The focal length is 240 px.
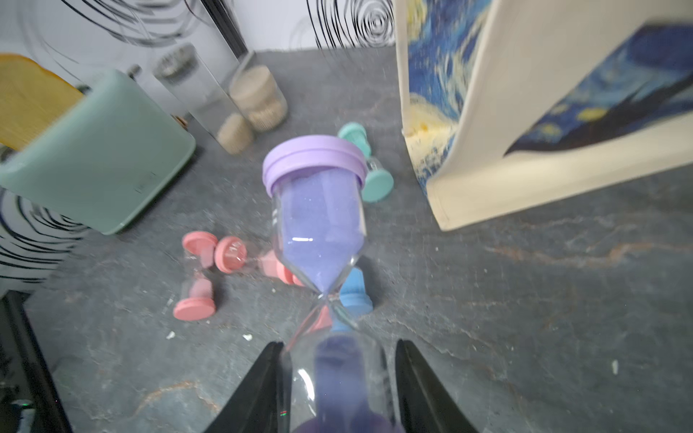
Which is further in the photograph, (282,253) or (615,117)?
(615,117)

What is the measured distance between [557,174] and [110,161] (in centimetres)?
60.8

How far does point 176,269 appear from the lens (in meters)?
0.365

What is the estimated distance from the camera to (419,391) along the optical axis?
2.56 inches

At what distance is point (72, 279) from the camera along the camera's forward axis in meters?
0.434

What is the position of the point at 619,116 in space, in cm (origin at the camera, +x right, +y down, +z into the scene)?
(19.4, -6.4, 16.7)

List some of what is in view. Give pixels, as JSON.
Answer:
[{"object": "purple hourglass", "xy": [318, 210]}]

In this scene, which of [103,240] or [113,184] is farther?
[103,240]

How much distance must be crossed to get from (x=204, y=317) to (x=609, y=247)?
42.5 centimetres

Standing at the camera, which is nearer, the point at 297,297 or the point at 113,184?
the point at 297,297

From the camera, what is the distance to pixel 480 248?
9.56 inches

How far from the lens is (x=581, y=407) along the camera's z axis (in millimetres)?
172

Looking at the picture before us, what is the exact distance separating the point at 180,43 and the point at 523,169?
76.8cm

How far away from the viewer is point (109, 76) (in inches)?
14.52

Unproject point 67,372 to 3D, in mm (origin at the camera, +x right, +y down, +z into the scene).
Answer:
(-379, 204, 336)

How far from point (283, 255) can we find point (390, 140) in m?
0.297

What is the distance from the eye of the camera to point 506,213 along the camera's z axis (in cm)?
24.9

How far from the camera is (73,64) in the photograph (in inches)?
18.53
